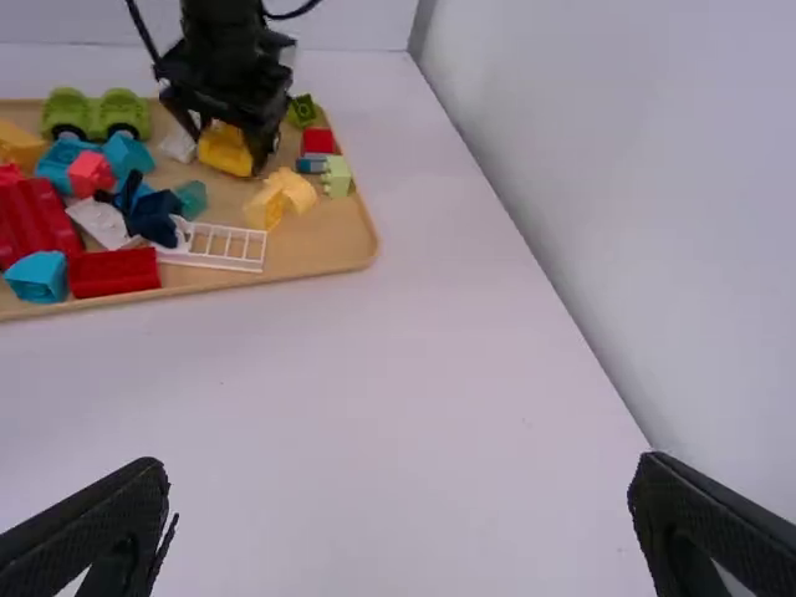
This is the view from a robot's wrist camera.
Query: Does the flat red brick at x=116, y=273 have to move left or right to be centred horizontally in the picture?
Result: right
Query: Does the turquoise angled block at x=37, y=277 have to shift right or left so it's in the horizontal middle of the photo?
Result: right
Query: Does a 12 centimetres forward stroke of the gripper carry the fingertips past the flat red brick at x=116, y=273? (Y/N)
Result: N
